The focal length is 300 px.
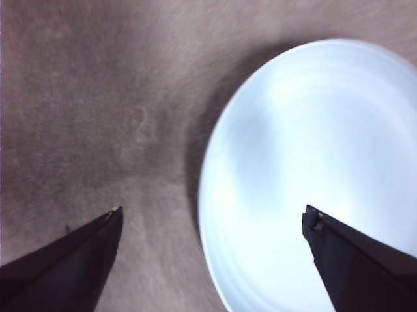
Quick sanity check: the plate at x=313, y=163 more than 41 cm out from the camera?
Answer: no
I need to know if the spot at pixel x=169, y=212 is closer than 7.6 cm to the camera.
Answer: no
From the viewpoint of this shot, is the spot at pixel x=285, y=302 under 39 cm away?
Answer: yes
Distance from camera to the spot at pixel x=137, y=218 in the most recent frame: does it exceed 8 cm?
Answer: yes
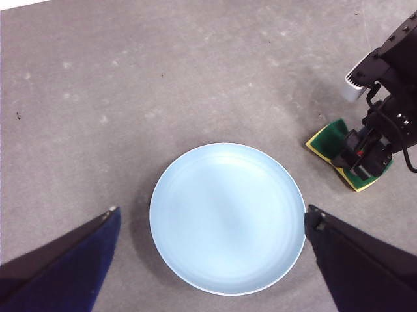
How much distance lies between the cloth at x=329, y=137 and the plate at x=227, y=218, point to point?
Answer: 19.0 cm
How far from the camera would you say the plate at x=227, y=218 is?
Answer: 39.3 cm
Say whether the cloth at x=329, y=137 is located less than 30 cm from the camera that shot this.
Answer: no
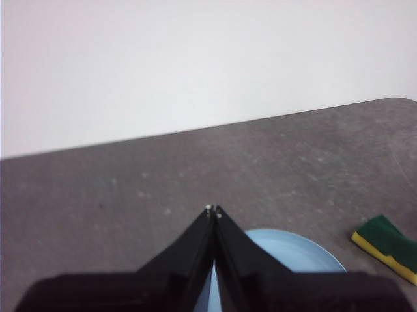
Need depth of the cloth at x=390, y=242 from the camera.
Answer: 43.4 cm
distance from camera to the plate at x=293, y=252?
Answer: 45.6 cm
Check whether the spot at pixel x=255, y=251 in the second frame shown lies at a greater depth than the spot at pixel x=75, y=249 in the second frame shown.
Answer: yes
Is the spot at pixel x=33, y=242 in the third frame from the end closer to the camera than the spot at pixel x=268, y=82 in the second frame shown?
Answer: yes
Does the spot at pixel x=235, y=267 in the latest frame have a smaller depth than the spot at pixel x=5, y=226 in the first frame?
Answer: yes
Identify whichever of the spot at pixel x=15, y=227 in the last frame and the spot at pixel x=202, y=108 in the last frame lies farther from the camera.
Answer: the spot at pixel x=202, y=108 in the last frame
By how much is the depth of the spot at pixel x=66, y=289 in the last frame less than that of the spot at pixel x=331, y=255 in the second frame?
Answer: 3.6 cm
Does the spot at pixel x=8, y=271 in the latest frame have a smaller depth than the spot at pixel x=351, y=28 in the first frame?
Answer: no
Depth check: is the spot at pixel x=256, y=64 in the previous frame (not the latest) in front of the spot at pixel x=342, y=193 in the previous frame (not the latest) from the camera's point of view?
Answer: no
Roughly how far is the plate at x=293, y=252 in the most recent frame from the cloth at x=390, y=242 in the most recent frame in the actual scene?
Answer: 13.9 cm
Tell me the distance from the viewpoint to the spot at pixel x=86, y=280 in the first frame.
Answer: 10.0 cm
